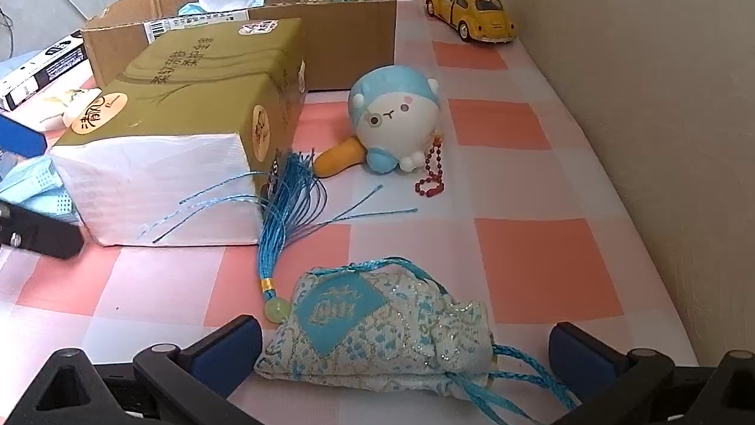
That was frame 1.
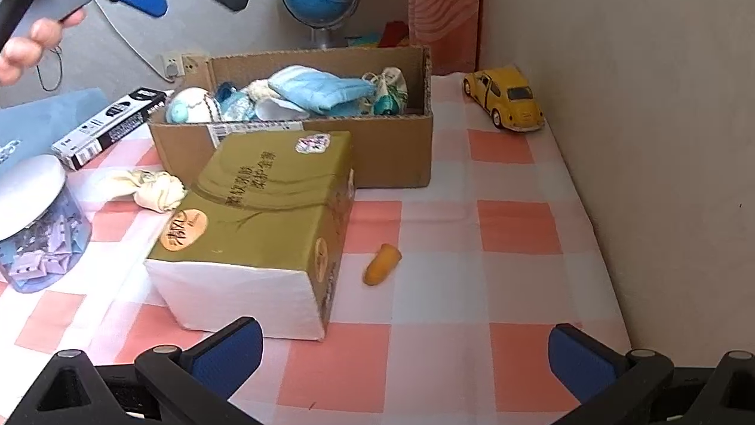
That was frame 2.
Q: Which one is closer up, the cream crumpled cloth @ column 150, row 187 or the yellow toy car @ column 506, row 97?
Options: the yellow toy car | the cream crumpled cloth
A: the cream crumpled cloth
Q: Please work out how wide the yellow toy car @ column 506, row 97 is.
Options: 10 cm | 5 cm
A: 5 cm
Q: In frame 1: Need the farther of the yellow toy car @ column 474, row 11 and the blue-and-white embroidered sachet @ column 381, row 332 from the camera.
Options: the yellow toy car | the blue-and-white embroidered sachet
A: the yellow toy car
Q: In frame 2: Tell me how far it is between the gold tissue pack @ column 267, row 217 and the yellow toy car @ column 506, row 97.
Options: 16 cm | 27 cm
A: 27 cm
